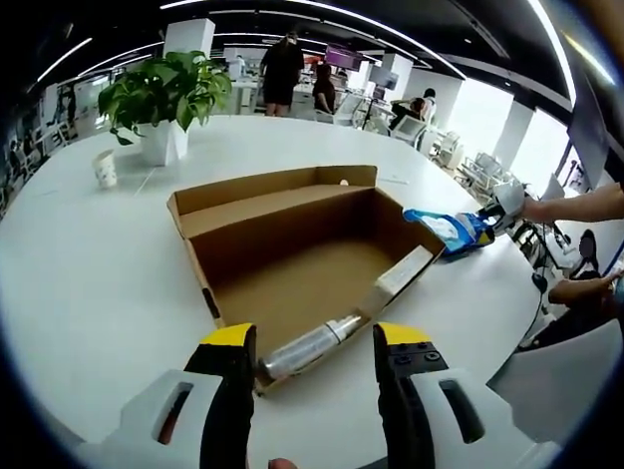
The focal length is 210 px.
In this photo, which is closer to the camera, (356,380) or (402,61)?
(356,380)

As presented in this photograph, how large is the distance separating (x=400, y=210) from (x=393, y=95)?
653.1 centimetres

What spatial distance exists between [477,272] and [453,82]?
616.5cm

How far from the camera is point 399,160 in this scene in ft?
2.605

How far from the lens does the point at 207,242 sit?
0.651 ft

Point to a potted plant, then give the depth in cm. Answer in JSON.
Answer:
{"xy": [164, 106], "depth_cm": 30.8}

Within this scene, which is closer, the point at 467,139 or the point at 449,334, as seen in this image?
the point at 449,334

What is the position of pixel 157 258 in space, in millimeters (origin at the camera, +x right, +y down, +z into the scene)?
(-227, 36, 247)

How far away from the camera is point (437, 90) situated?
402.5 centimetres

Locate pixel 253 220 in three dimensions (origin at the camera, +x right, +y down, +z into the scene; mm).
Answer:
(-63, -16, 221)

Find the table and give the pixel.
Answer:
(80, 285)

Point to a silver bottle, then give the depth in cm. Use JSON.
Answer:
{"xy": [309, 347], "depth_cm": 18.6}

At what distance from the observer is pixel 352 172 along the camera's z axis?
1.220 feet

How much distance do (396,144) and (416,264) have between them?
1.003 meters

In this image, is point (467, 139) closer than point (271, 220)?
No

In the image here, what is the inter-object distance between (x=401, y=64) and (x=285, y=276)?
701.5 centimetres

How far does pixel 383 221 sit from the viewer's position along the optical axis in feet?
1.090

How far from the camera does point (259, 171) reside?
1.565ft

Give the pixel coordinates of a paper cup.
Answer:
(105, 169)

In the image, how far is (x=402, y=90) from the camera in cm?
489.4

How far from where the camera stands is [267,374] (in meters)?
0.159

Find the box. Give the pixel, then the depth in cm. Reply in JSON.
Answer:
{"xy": [289, 255], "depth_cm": 30.3}
